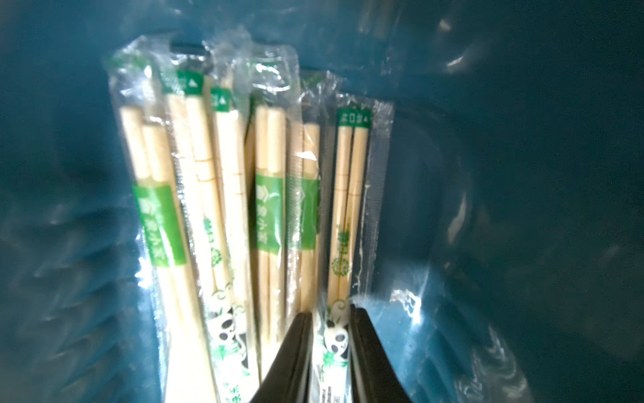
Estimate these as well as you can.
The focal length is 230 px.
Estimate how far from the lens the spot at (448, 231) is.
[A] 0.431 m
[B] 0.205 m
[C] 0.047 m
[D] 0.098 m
D
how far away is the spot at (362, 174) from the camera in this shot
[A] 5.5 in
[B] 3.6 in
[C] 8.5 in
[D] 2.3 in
B
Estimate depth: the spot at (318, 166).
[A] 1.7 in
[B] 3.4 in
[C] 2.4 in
B
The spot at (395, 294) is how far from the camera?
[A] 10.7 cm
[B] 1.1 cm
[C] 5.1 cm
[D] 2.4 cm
A
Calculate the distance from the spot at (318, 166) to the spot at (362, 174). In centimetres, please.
1.8 cm
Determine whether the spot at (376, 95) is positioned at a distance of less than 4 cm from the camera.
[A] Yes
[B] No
B
